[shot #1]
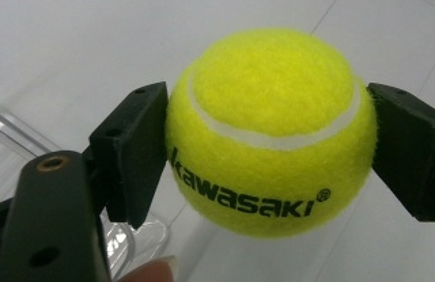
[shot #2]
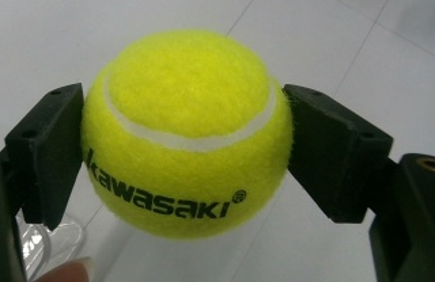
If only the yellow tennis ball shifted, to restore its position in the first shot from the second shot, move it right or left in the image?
Right.

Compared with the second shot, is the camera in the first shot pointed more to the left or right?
Left.

